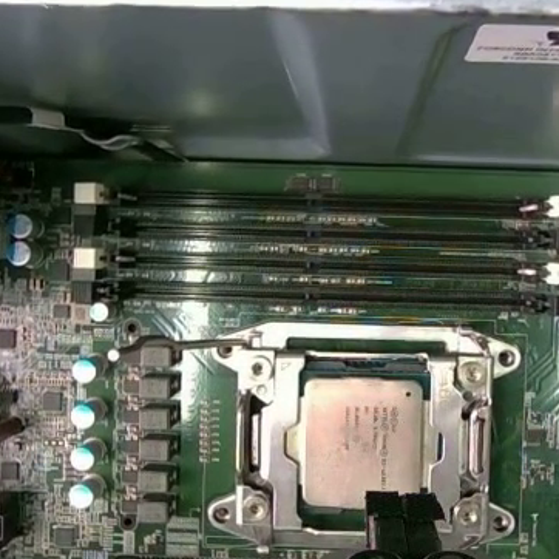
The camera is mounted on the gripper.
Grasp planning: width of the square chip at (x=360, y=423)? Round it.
Around 0.04 meters

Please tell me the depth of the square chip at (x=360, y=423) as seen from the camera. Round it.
Around 0.20 meters

